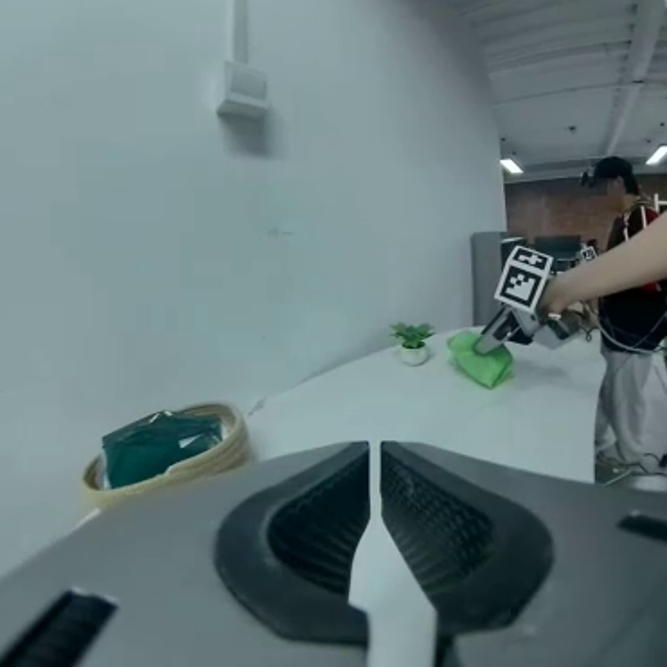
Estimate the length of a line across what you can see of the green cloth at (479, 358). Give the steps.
True span ≈ 13.4 cm
Opposite edges: (448, 343), (510, 374)
Span in the image = √((510 - 448)² + (374 - 343)²) = 69 px
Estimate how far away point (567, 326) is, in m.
0.381
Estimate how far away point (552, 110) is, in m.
2.696
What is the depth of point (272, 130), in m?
0.469
